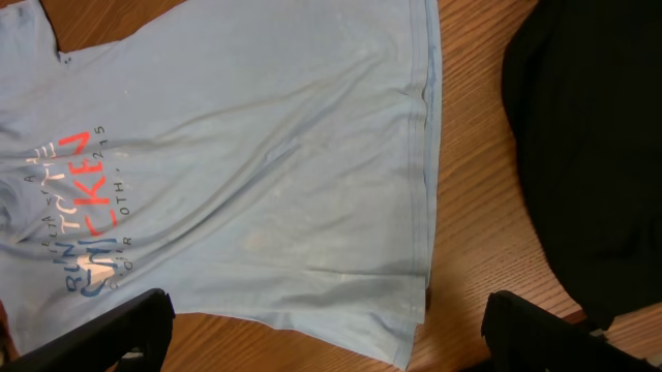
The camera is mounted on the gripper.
distance camera the fabric at <219, 141>
Tell me briefly.
=> Roughly 40.0 cm from the viewpoint.
If I wanted my jaws lined up with the fabric at <219, 141>, how far would I slide sideways? Tell me briefly.
=> For the fabric at <219, 141>: 13.1 cm left.
